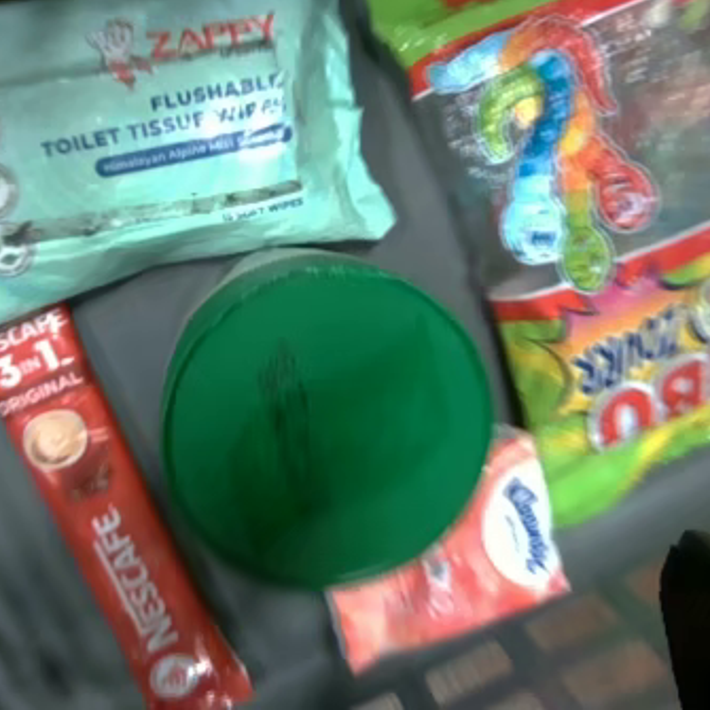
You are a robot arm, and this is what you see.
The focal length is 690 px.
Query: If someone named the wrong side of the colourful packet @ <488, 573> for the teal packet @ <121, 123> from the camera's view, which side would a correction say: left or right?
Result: left
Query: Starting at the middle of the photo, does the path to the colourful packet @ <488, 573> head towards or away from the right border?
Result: towards
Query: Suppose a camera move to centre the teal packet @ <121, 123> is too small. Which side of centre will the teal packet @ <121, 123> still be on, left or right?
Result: left
